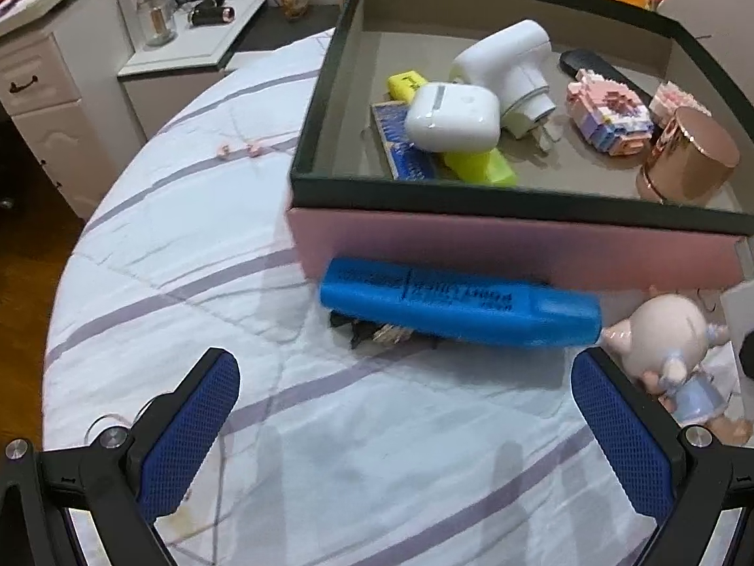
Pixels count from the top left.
Suppose the left side of the image were blacked out. Would the part of the box at (573, 225) be hidden?
=> no
If one sentence says the box at (573, 225) is not left of centre and another says the box at (573, 225) is not right of centre, which sentence is correct, the first or the second?
=> the first
